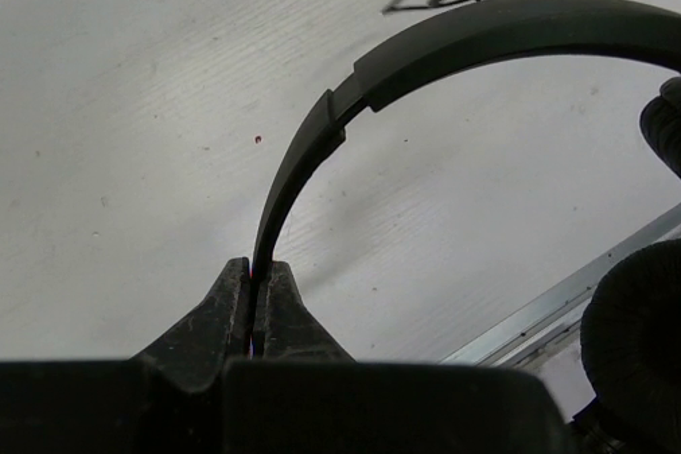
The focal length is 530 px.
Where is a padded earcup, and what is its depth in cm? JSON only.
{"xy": [650, 326], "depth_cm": 16.8}
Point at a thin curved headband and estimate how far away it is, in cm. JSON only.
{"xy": [510, 27], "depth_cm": 9.4}
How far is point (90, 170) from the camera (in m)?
0.304
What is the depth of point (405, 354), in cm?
35.3
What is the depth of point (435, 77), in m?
0.099
